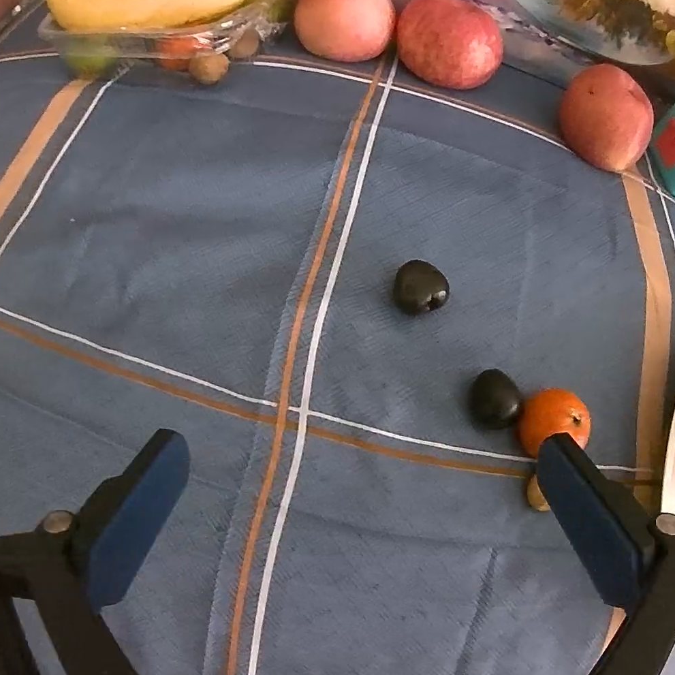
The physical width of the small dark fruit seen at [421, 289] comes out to 1.0in.
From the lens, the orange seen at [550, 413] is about 6.5in away.
